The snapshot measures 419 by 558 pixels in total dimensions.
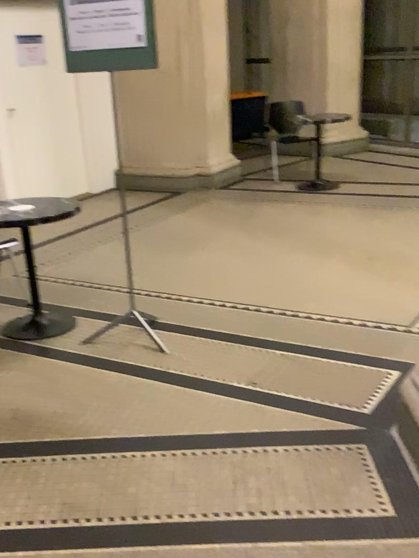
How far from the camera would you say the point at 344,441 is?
287 cm

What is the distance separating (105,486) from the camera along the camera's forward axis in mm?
2676

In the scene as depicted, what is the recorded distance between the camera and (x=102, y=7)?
11.8 feet

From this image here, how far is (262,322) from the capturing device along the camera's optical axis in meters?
4.19

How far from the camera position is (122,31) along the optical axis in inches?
139

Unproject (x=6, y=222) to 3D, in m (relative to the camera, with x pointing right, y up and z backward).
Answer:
(-1.13, 0.31, -4.01)

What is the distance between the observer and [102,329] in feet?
13.7

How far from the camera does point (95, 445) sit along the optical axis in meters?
2.96

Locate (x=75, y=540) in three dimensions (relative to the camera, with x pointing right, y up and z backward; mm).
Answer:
(-446, -870, -2360)

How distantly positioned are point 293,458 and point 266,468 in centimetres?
13

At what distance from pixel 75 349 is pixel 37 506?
4.65 ft

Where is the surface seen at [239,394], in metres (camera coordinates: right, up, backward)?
(0.14, -0.53, -3.33)

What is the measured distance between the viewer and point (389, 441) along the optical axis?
112 inches

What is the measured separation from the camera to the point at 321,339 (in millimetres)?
3894
